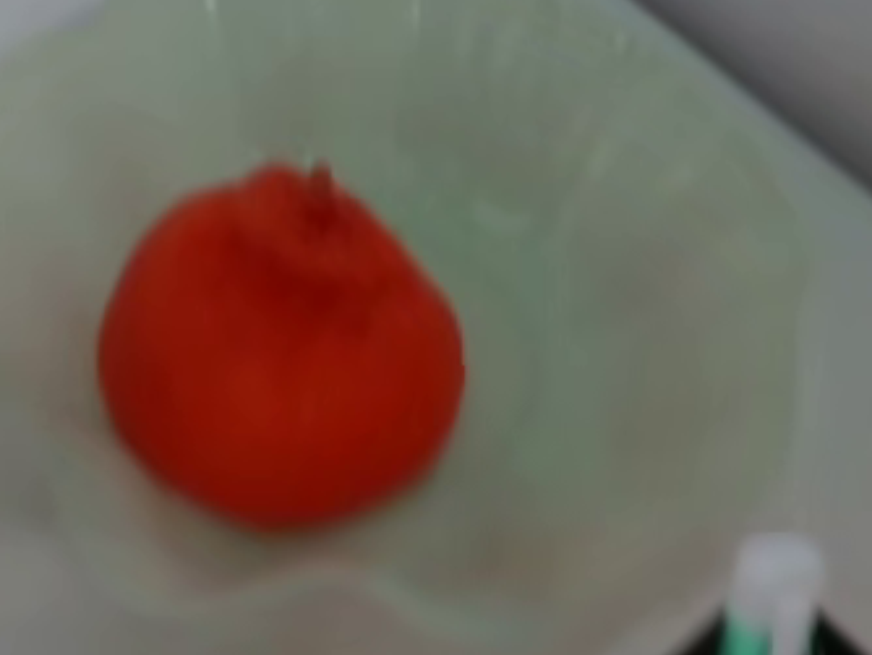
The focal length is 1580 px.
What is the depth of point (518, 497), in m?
0.398
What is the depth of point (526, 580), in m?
0.382
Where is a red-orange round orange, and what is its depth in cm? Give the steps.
Position in the image: (283, 371)
Opposite edges: (149, 231), (404, 486)
Size in the image = √((404 − 149)² + (486 − 231)²) = 361 px
Real size ≈ 8.5 cm
Depth = focal length × real size / size in the image = 1580 × 8.5 / 361 = 37.2 cm
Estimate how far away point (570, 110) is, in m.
0.456
